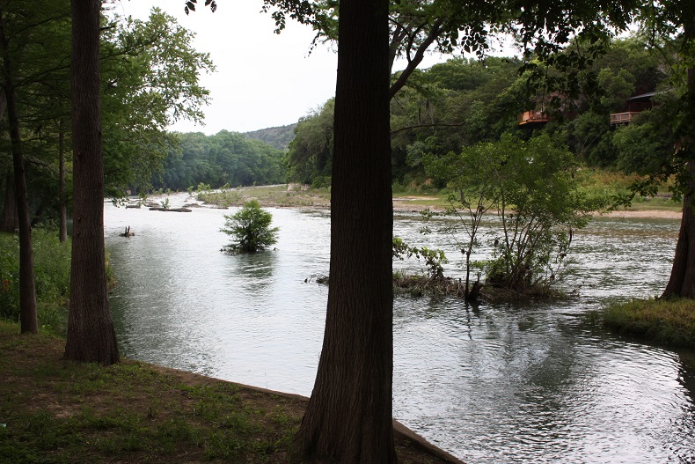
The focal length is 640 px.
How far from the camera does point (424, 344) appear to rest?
13992 millimetres

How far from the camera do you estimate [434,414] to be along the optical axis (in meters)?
9.67

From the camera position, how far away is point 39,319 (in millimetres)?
13312

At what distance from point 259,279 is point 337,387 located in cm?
1807

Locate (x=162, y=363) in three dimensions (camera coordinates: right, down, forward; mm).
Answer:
(-3612, 2557, 12422)

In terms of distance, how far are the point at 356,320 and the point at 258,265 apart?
21.9m

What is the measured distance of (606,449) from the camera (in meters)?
8.27

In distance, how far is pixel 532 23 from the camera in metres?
6.29

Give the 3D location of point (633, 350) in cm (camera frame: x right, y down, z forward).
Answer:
(590, 245, 1311)

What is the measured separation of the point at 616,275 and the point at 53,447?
2021cm

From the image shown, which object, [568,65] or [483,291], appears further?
[483,291]

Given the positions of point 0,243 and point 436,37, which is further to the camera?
point 0,243

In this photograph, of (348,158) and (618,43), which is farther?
(618,43)

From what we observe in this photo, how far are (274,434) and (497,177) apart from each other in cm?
1280

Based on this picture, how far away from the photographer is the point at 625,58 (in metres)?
55.7

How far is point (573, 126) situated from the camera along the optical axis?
185ft

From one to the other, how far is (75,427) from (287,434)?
200cm

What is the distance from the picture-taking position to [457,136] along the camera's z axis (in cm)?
6062

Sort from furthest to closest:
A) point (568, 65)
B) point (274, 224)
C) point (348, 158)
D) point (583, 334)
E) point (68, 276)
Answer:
point (274, 224), point (68, 276), point (583, 334), point (568, 65), point (348, 158)

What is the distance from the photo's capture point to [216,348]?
45.4 feet

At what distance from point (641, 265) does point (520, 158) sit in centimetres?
951

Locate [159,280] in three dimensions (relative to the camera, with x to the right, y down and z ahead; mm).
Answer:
(-6858, 1767, 23250)

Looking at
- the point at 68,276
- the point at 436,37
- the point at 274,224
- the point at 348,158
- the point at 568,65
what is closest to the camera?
the point at 348,158
